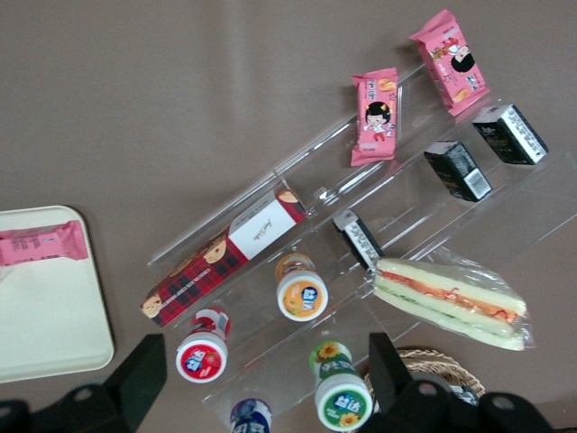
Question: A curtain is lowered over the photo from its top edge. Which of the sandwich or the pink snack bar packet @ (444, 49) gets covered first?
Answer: the pink snack bar packet

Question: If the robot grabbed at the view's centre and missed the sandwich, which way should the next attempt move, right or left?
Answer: right

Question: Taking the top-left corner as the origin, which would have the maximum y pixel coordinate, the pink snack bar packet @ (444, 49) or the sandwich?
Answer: the sandwich

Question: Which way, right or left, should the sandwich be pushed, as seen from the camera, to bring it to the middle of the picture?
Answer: left

